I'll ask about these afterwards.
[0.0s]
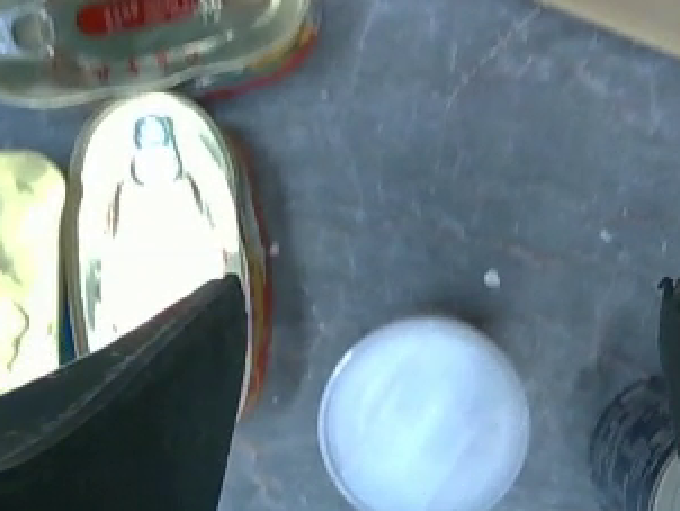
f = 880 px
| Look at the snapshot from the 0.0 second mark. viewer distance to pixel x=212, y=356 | 134 mm |
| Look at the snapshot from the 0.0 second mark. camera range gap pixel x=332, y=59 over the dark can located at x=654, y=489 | 118 mm |
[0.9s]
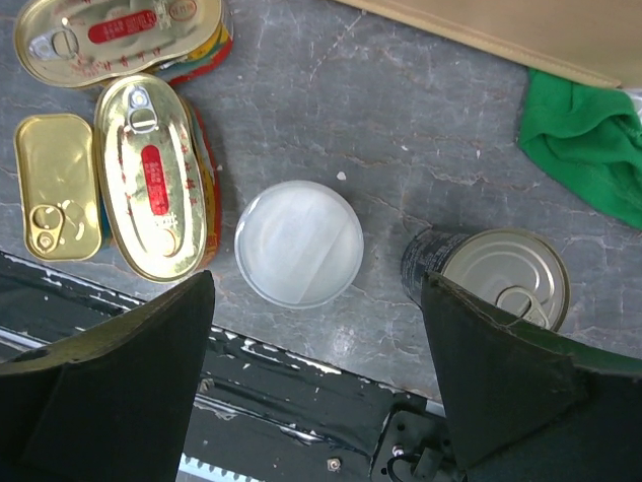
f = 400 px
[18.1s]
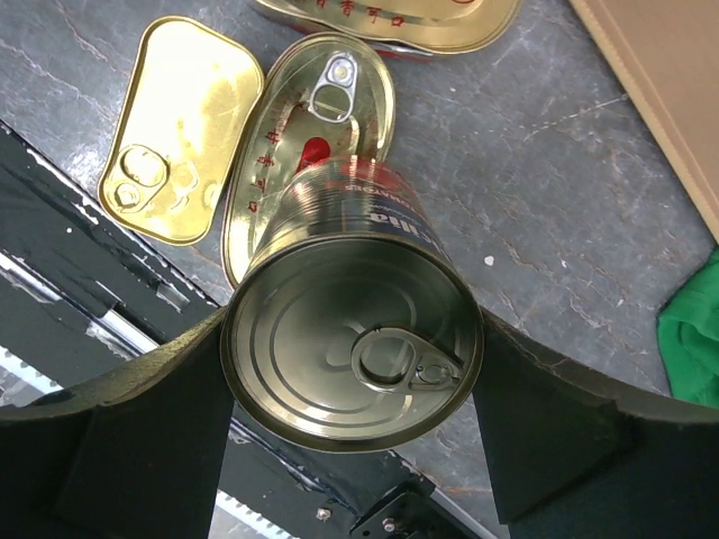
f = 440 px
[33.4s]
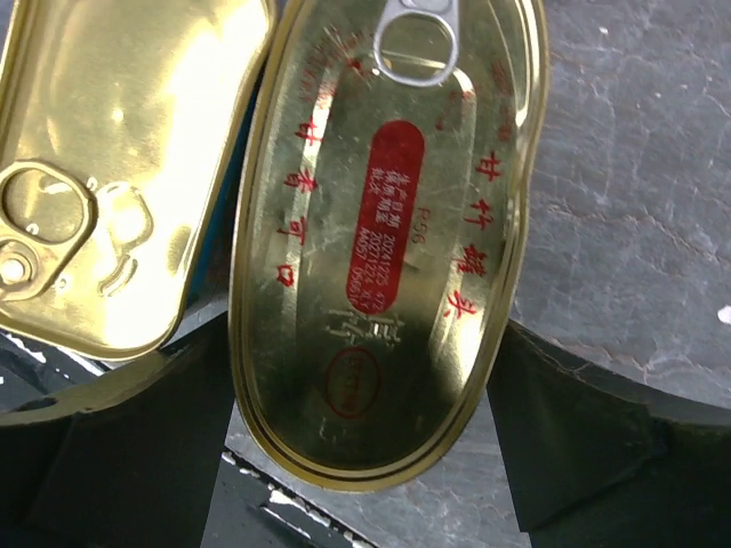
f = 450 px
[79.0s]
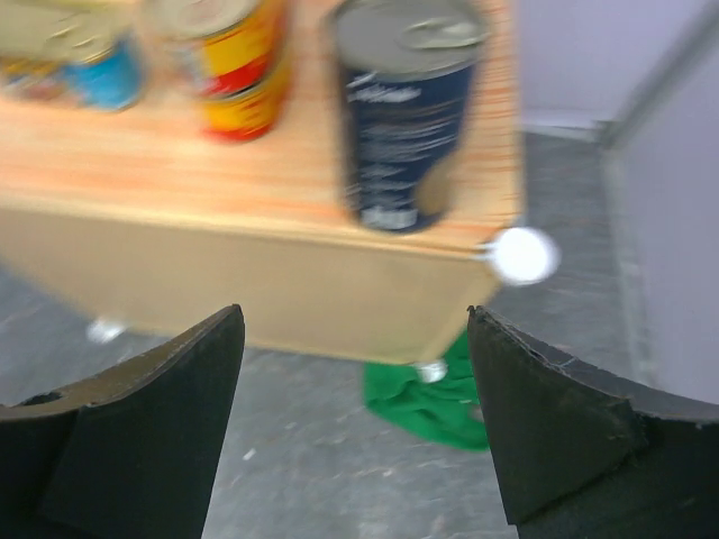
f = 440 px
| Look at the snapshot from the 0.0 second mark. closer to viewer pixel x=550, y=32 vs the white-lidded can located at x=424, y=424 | the white-lidded can located at x=424, y=424 |
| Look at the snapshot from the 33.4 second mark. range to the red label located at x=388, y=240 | 117 mm |
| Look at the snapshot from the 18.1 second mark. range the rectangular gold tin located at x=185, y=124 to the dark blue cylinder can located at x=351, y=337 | 143 mm |
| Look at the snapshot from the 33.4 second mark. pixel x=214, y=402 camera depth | 121 mm |
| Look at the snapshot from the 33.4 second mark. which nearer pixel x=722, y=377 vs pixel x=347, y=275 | pixel x=347, y=275 |
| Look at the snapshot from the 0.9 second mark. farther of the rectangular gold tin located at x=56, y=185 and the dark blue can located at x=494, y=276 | the rectangular gold tin |
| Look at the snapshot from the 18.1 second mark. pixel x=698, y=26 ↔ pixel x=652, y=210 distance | 111 mm |
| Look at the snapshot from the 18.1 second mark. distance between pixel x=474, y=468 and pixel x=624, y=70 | 306 mm |
